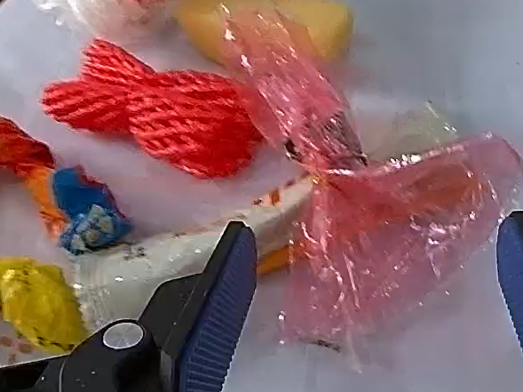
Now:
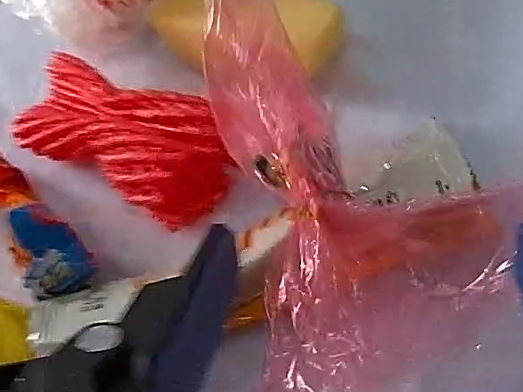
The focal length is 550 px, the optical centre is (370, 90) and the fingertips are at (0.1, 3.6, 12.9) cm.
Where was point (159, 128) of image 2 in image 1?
[192, 101]
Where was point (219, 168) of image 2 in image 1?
[247, 137]
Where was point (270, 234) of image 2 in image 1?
[295, 191]
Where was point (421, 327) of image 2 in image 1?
[425, 265]
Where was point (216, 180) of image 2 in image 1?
[243, 147]
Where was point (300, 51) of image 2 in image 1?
[317, 43]
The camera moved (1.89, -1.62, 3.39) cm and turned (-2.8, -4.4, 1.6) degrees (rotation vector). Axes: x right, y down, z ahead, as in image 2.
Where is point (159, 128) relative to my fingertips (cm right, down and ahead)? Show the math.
Match in image 1: (192, 101)
Lens distortion: significant, but it mostly cancels in the depth
Without the rotation = (192, 101) rotated by (2.8, 4.4, -1.6) degrees = (238, 78)
Parallax in x = 238 - 159 = 79 px
Pixels from centre = 238 - 370 = -132 px
Depth = (focal length * move right - pixels from centre * move ahead) / parallax = (550 * 1.89 - (-132) * 3.39) / 79 = (1039.5 - (-447.48)) / 79 = 1486.98 / 79 = 18.8 cm
Right of the camera ~ -7.7 cm
Down from the camera ~ 1.4 cm
From the fingertips = (right, down, depth) - fingertips = (-7.7, 1.4, 18.8) - (0.1, 3.6, 12.9) = (-7.8, -2.2, 5.9) cm
Between the fingers? no
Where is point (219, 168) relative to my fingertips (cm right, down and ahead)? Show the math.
Match in image 1: (247, 137)
Lens distortion: small
Without the rotation = (247, 137) rotated by (2.8, 4.4, -1.6) degrees = (292, 112)
Parallax in x = 292 - 219 = 73 px
Pixels from centre = 292 - 370 = -78 px
Depth = (focal length * move right - pixels from centre * move ahead) / parallax = (550 * 1.89 - (-78) * 3.39) / 73 = (1039.5 - (-264.42)) / 73 = 1303.92 / 73 = 17.9 cm
Right of the camera ~ -5.1 cm
Down from the camera ~ 2.6 cm
From the fingertips = (right, down, depth) - fingertips = (-5.1, 2.6, 17.9) - (0.1, 3.6, 12.9) = (-5.2, -1.0, 5.0) cm
Between the fingers? no
